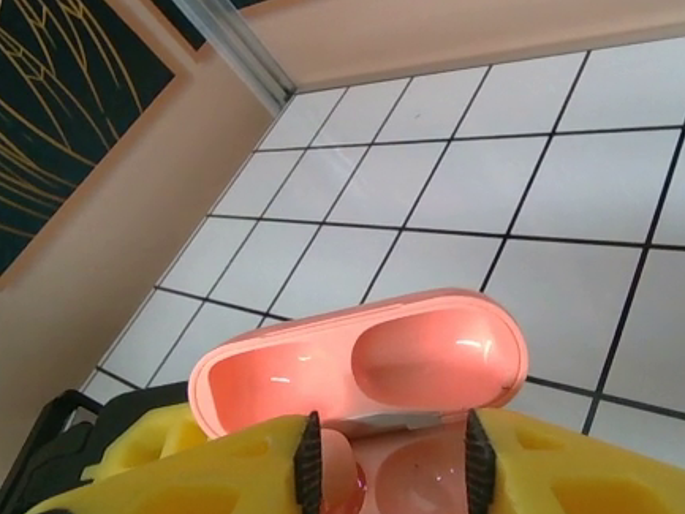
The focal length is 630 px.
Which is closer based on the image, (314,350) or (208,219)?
(314,350)

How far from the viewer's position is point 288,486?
73 millimetres

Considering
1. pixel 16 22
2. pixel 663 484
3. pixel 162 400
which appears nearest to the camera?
pixel 663 484

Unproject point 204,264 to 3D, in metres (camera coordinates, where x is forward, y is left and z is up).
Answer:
(0.667, 0.143, -0.007)

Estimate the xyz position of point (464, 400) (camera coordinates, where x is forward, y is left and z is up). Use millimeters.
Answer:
(103, -20, -24)

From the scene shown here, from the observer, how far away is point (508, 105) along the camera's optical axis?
531 mm

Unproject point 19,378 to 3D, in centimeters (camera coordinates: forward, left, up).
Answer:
(68.9, 34.1, -12.8)

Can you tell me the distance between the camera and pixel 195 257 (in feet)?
2.268

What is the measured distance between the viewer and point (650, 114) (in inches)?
16.82

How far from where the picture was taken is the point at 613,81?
47.0cm

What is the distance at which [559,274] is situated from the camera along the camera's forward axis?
1.293ft

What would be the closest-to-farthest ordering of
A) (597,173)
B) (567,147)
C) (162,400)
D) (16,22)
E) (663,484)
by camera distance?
(663,484)
(162,400)
(597,173)
(567,147)
(16,22)

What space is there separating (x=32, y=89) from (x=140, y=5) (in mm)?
164

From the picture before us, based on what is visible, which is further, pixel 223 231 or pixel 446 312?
pixel 223 231

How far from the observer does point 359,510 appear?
0.335 feet

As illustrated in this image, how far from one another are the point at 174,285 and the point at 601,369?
0.466 m

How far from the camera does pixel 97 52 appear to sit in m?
0.714

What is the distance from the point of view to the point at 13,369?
685mm

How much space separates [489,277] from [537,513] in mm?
373

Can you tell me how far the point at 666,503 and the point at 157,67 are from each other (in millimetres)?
790

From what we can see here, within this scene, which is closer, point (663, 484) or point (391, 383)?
point (663, 484)

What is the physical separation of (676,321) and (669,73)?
212mm

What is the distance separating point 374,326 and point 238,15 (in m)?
0.772
